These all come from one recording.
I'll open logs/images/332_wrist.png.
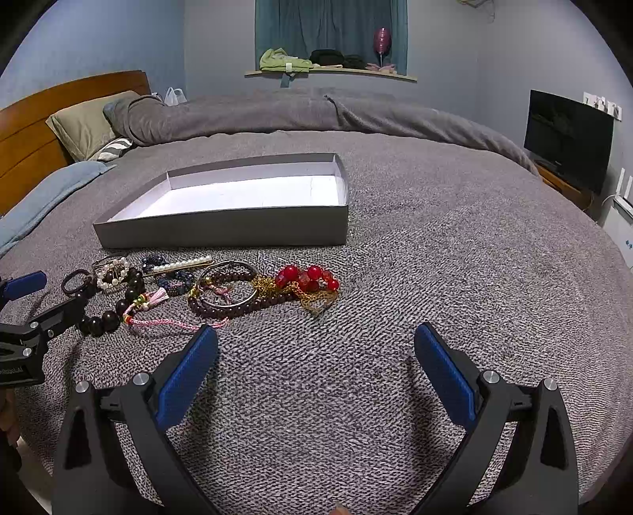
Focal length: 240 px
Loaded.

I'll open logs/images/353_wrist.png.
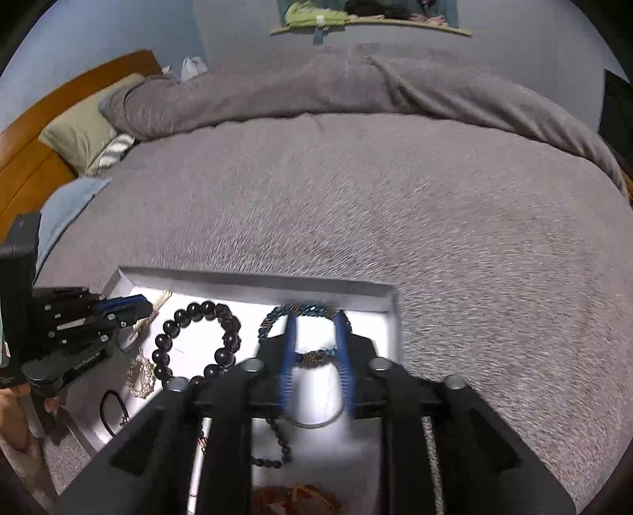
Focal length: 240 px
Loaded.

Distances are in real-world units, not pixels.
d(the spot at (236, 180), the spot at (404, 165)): 0.238 m
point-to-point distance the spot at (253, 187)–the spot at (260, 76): 0.489 m
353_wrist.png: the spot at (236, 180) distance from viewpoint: 0.335 m
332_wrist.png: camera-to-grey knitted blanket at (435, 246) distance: 0.197 m
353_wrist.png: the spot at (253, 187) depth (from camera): 0.313 m
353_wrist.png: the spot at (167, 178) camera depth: 0.409 m
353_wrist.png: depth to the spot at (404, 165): 0.289 m
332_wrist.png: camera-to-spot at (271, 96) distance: 1.017 m
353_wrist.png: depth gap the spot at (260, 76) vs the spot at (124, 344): 0.360 m
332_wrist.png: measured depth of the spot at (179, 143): 0.733 m
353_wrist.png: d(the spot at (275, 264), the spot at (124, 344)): 0.183 m
